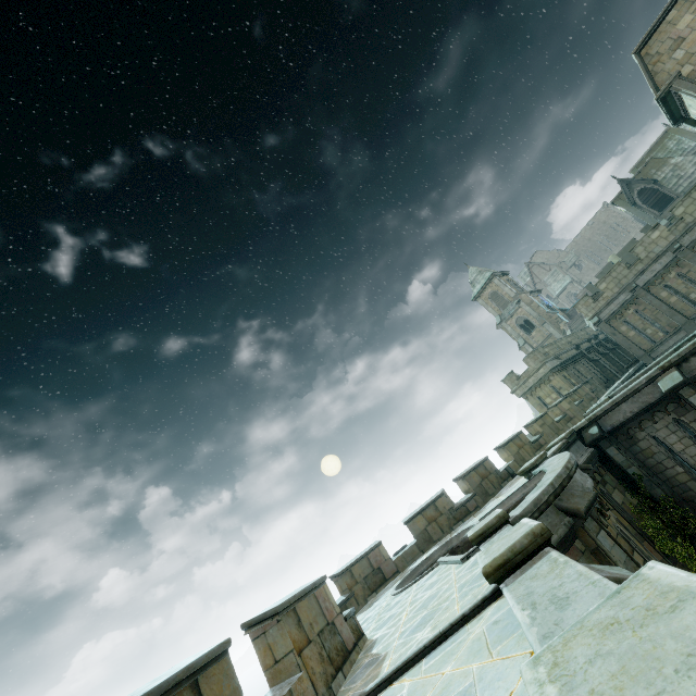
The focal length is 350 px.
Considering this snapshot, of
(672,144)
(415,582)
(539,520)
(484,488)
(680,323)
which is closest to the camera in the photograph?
(539,520)

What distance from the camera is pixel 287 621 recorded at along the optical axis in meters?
5.48

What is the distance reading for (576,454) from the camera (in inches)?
546

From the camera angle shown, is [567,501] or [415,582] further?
[415,582]

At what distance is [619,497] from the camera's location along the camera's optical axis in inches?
516

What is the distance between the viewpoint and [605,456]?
1445 cm

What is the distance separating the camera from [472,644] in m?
3.54

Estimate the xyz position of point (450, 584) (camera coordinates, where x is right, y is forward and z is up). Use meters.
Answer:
(1.92, 6.50, -4.42)

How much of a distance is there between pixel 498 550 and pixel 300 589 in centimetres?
399

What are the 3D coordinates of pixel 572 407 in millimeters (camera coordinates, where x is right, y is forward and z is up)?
(15306, 23719, -4040)

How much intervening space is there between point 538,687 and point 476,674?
1.94 m

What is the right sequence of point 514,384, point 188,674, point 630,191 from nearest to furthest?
point 188,674, point 514,384, point 630,191

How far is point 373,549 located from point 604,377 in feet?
94.9

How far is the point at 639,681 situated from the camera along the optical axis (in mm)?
1189

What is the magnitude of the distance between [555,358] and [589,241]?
58.8 metres

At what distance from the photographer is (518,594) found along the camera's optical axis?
334 centimetres

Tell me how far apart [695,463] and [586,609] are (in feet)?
49.0

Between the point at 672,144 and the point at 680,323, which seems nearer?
the point at 680,323

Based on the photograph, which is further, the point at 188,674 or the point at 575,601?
the point at 188,674

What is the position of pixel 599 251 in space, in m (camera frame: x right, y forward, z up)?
(52.22, 72.19, 19.96)

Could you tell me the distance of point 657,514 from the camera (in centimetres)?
1288

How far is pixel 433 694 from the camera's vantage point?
3.18m

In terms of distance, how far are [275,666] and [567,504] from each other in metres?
6.35
